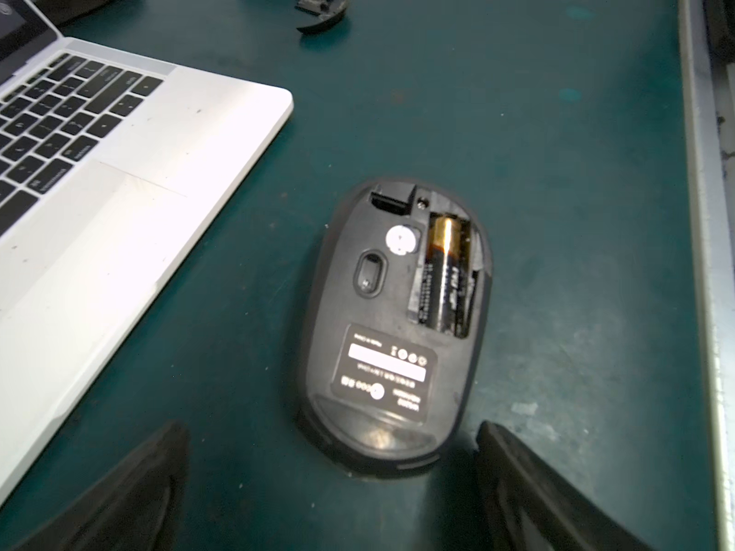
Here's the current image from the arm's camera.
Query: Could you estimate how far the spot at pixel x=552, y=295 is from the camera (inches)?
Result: 5.2 inches
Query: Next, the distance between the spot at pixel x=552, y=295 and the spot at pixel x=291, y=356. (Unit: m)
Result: 0.105 meters
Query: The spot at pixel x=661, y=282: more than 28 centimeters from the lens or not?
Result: nope
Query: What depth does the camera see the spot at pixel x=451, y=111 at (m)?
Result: 0.179 meters
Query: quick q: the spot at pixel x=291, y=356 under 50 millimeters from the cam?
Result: nope
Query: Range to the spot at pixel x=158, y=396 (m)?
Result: 0.109 meters
